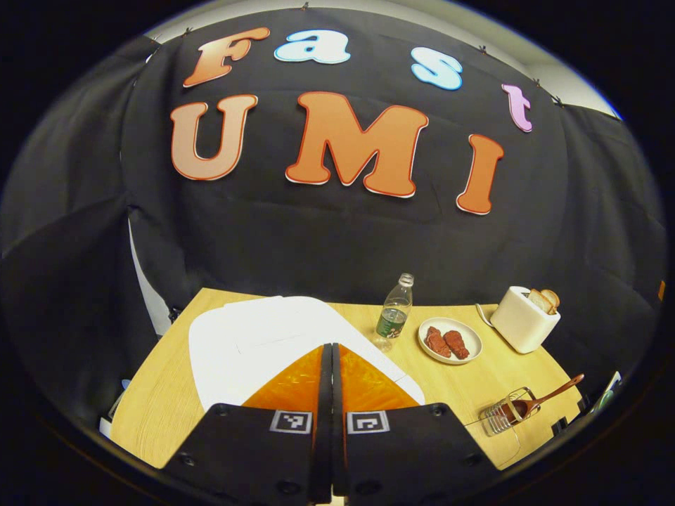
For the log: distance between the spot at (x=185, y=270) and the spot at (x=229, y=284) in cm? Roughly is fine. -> 24
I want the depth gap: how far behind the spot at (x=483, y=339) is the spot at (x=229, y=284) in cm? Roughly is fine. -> 15
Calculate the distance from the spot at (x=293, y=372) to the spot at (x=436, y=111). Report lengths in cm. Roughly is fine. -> 74
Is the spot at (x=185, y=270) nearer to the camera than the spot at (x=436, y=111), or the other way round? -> spot at (x=436, y=111)
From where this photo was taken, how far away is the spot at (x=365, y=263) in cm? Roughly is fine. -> 67
